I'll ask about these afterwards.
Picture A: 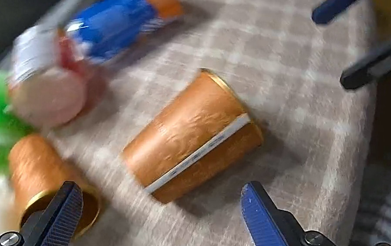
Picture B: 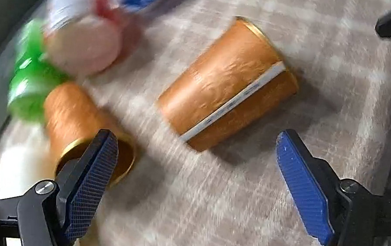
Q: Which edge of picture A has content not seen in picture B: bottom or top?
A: Top
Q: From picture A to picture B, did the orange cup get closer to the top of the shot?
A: Yes
